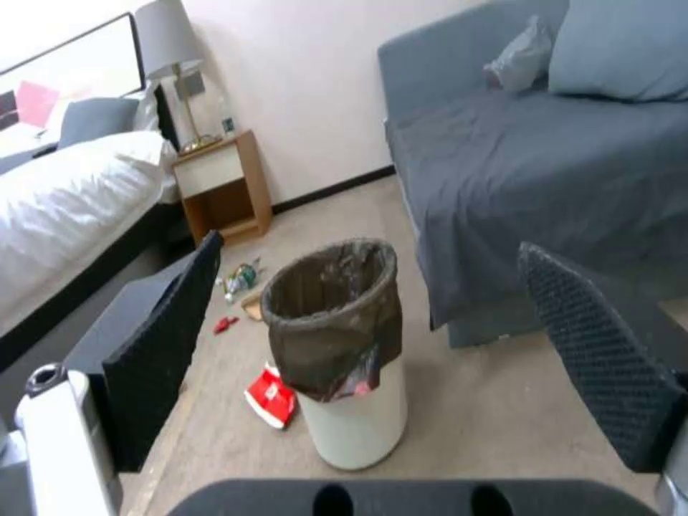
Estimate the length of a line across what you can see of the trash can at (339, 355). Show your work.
Actual span ≈ 21.1 cm
Edges: (275, 362), (400, 349)
Span in pixels = √((400 - 275)² + (362 - 349)²) = 126 px
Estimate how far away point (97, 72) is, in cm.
191.3
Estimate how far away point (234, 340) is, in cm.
112.7
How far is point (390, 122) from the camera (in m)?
1.540
